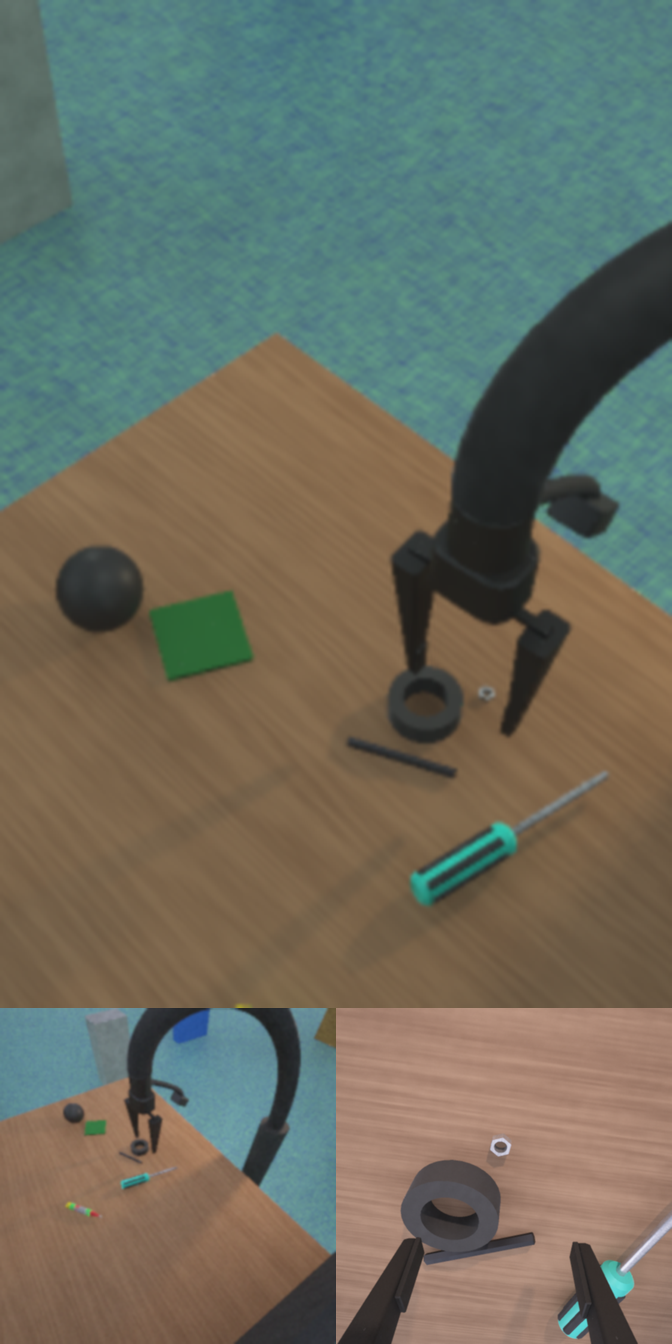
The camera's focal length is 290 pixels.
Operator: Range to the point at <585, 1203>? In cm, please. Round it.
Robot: 17 cm
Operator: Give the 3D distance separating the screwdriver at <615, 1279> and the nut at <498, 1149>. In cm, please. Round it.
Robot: 11 cm
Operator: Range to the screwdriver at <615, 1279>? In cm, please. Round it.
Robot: 18 cm
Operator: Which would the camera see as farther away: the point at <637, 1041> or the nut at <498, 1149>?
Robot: the nut at <498, 1149>
